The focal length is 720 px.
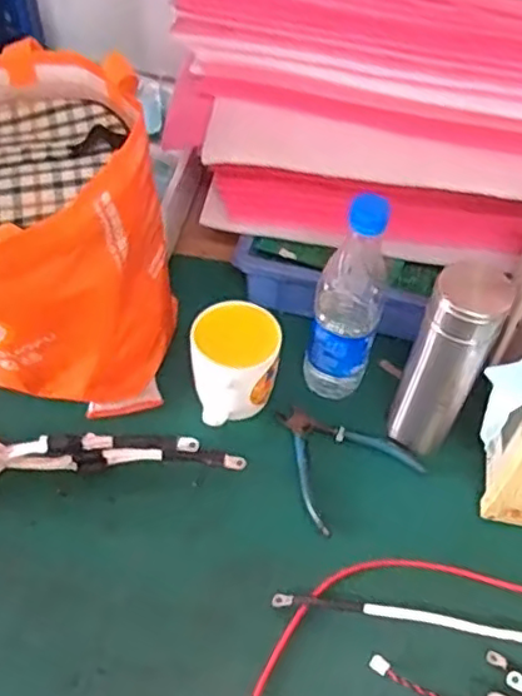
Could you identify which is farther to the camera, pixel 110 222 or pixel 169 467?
pixel 169 467

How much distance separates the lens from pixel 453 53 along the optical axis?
27.49 inches

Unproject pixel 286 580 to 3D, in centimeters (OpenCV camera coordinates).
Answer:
(2.2, 20.2, 60.4)

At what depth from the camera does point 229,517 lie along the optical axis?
64.0 centimetres

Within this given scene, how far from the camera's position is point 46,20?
106.4 centimetres

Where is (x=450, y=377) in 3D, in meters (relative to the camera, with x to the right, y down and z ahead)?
(0.165, 0.026, 0.621)

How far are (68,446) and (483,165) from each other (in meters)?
0.50

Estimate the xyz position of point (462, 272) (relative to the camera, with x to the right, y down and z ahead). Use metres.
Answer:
(0.159, -0.059, 0.570)

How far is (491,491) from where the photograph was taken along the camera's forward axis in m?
0.64

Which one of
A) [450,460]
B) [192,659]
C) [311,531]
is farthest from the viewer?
[450,460]

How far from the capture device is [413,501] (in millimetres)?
667

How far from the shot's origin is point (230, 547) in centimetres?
62.1

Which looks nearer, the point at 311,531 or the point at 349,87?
the point at 311,531

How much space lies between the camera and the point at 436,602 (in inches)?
23.95

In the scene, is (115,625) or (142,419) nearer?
(115,625)

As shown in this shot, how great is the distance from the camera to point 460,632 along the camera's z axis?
1.846 ft

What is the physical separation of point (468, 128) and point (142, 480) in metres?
0.48

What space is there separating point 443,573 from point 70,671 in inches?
12.97

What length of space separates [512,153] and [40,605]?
622 millimetres

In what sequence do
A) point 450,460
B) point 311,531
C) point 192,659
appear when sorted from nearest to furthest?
point 192,659 → point 311,531 → point 450,460

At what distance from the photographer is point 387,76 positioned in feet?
2.42

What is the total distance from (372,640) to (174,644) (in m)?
0.16

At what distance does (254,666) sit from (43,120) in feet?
1.63
